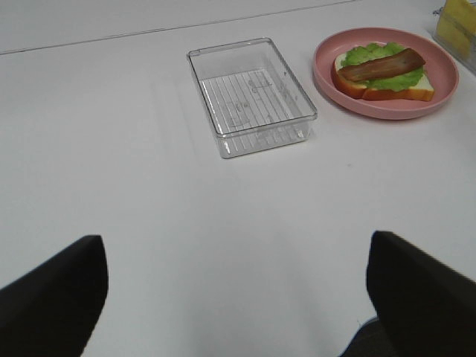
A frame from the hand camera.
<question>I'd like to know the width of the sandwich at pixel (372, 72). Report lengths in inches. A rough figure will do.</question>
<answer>Maybe 5 inches.</answer>
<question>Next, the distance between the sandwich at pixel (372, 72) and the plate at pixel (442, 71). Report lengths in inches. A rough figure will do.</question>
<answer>Estimated: 5 inches.</answer>
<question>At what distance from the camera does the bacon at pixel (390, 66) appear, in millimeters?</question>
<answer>540 millimeters from the camera.</answer>
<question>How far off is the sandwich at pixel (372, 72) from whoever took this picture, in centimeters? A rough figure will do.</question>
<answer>Around 54 centimeters.</answer>
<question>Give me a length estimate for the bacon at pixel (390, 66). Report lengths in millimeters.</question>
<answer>About 119 millimeters, I think.</answer>
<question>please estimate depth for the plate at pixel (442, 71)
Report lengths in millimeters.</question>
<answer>Depth: 559 millimeters.</answer>
